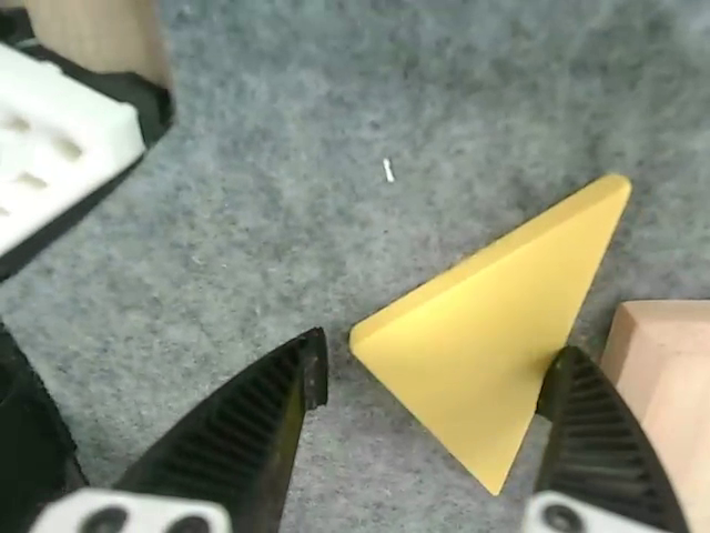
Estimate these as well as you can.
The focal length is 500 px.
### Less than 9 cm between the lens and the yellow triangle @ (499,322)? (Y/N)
N.

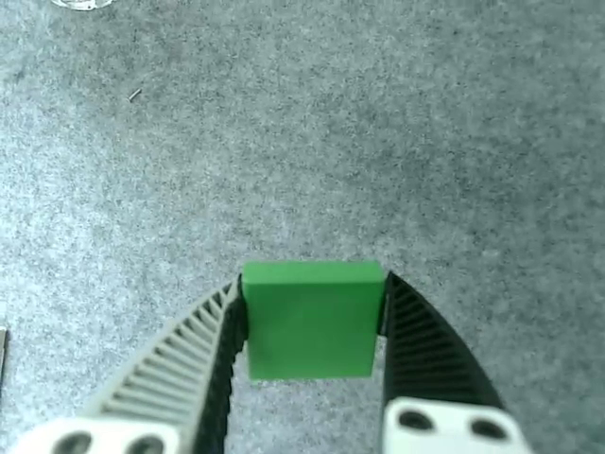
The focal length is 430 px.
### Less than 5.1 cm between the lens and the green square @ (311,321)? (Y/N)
N.

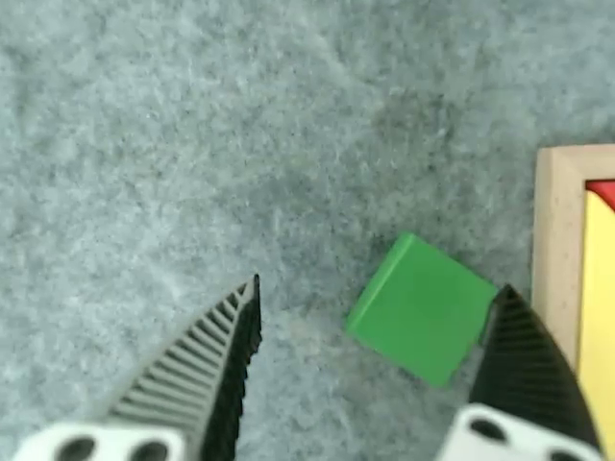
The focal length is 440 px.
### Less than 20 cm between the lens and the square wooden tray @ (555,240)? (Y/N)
Y.

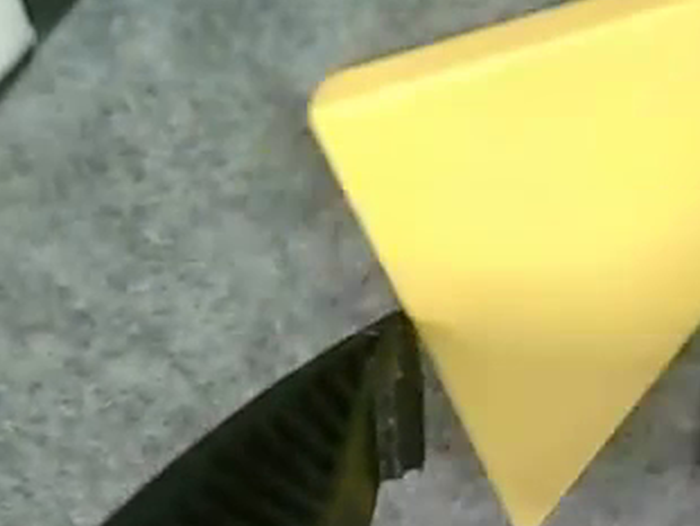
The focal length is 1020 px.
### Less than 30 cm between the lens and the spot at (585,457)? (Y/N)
Y.

